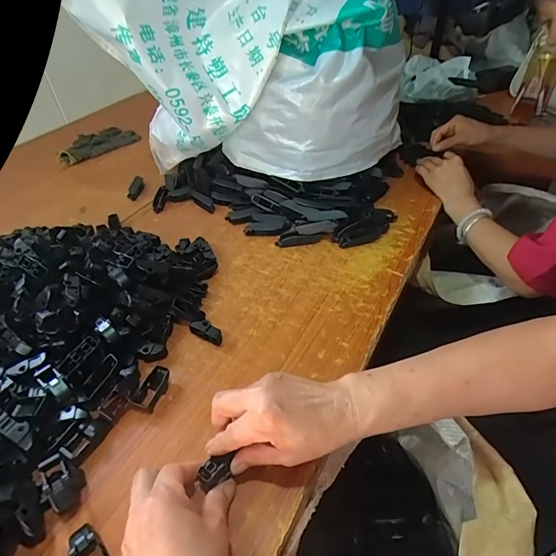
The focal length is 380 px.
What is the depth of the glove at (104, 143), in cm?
92.0
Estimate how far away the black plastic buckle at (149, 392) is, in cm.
43.5
